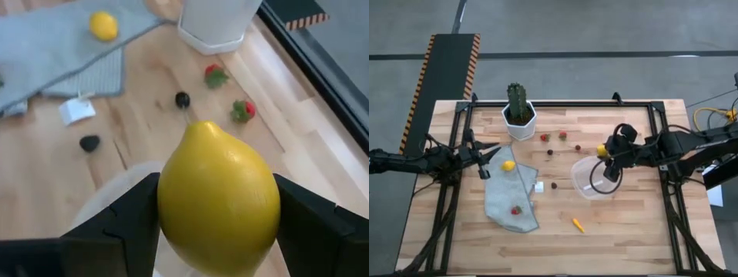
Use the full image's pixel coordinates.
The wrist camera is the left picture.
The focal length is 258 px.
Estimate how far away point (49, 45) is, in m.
0.42
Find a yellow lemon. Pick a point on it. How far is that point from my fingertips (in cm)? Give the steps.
Where the fingertips would meet: pixel (221, 184), depth ≈ 10.9 cm
Yellow lemon: pixel (216, 200), depth ≈ 7.9 cm
Forward = object depth − fingertip depth = 7.9 − 10.9 = -3.0 cm
Right of the fingertips ≈ -0.4 cm
Down from the fingertips ≈ 0.0 cm
Straight-line distance = √(forward² + right² + down²) = √((-3.0)² + (-0.4)² + 0.0²) = 3.0 cm
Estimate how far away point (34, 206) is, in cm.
31.9
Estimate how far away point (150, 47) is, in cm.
45.8
